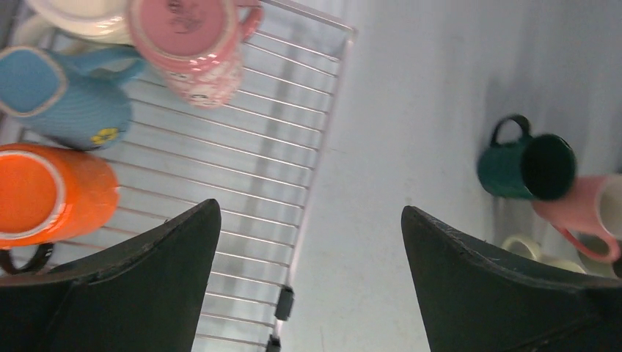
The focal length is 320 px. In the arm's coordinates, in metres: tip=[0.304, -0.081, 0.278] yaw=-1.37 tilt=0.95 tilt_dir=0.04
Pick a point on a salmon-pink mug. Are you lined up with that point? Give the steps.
Salmon-pink mug: pixel (586, 212)
Where the gripper would land if it went straight down: (266, 202)
Error right in the image ≈ 0.403 m
Error up in the image ≈ -0.014 m
Image right, in the arm's axes = (cos(yaw), sin(yaw)) = (cos(-1.37), sin(-1.37)) = (0.199, -0.980)
Image up, in the arm's axes = (-sin(yaw), cos(yaw)) = (0.980, 0.199)
Move = error right × image right + error up × image up = 0.403 × (0.199, -0.980) + (-0.014) × (0.980, 0.199) = (0.066, -0.398) m
New position = tip + move = (0.304, -0.081) + (0.066, -0.398) = (0.370, -0.479) m
Distance to move = √(0.066² + (-0.398)²) = 0.403 m
Lined up (within 0.02 m)? 0.403 ≥ 0.02, so no
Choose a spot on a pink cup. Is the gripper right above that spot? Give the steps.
Pink cup: pixel (188, 33)
Where the gripper would land if it went straight down: (266, 202)
Error right in the image ≈ -0.073 m
Error up in the image ≈ 0.136 m
Image right, in the arm's axes = (cos(yaw), sin(yaw)) = (cos(-1.37), sin(-1.37)) = (0.199, -0.980)
Image up, in the arm's axes = (-sin(yaw), cos(yaw)) = (0.980, 0.199)
Move = error right × image right + error up × image up = -0.073 × (0.199, -0.980) + 0.136 × (0.980, 0.199) = (0.119, 0.099) m
New position = tip + move = (0.304, -0.081) + (0.119, 0.099) = (0.423, 0.018) m
Distance to move = √(0.119² + 0.099²) = 0.155 m
Lined up (within 0.02 m)? 0.155 ≥ 0.02, so no
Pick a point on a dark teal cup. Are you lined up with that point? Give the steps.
Dark teal cup: pixel (545, 154)
Where the gripper would land if it went straight down: (266, 202)
Error right in the image ≈ 0.376 m
Error up in the image ≈ 0.064 m
Image right, in the arm's axes = (cos(yaw), sin(yaw)) = (cos(-1.37), sin(-1.37)) = (0.199, -0.980)
Image up, in the arm's axes = (-sin(yaw), cos(yaw)) = (0.980, 0.199)
Move = error right × image right + error up × image up = 0.376 × (0.199, -0.980) + 0.064 × (0.980, 0.199) = (0.138, -0.356) m
New position = tip + move = (0.304, -0.081) + (0.138, -0.356) = (0.442, -0.437) m
Distance to move = √(0.138² + (-0.356)²) = 0.382 m
Lined up (within 0.02 m)? 0.382 ≥ 0.02, so no
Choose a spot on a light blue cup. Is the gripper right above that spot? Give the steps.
Light blue cup: pixel (63, 97)
Where the gripper would land if it went straight down: (266, 202)
Error right in the image ≈ -0.165 m
Error up in the image ≈ 0.084 m
Image right, in the arm's axes = (cos(yaw), sin(yaw)) = (cos(-1.37), sin(-1.37)) = (0.199, -0.980)
Image up, in the arm's axes = (-sin(yaw), cos(yaw)) = (0.980, 0.199)
Move = error right × image right + error up × image up = -0.165 × (0.199, -0.980) + 0.084 × (0.980, 0.199) = (0.049, 0.178) m
New position = tip + move = (0.304, -0.081) + (0.049, 0.178) = (0.353, 0.097) m
Distance to move = √(0.049² + 0.178²) = 0.185 m
Lined up (within 0.02 m)? 0.185 ≥ 0.02, so no
